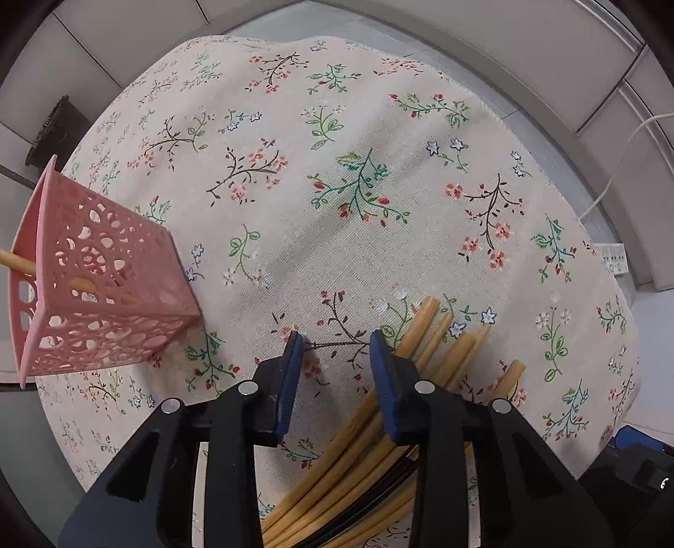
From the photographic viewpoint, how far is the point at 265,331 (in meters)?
0.128

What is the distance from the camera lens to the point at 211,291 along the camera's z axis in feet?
0.445

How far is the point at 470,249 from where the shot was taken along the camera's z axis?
12.4 centimetres

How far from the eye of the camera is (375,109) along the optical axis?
138 millimetres

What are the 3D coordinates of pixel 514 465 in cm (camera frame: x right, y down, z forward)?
(4.7, 5.0, 4.2)

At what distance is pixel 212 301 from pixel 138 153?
160 millimetres

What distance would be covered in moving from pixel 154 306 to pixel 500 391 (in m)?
0.177

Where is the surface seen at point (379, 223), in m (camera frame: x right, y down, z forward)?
(0.022, -0.027, 0.132)

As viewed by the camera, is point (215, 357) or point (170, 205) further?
point (170, 205)

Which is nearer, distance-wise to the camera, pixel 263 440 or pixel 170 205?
pixel 263 440

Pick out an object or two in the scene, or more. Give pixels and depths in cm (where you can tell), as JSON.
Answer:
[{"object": "floral tablecloth", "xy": [337, 202], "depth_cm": 13.2}, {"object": "pink perforated holder", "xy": [97, 286]}]

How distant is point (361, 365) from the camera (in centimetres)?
12.2

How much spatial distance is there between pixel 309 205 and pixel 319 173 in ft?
0.065

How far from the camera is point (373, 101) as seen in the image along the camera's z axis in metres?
0.141

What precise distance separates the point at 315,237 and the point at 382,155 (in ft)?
0.199

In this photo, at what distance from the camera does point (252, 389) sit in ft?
0.254

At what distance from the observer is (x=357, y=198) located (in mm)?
133
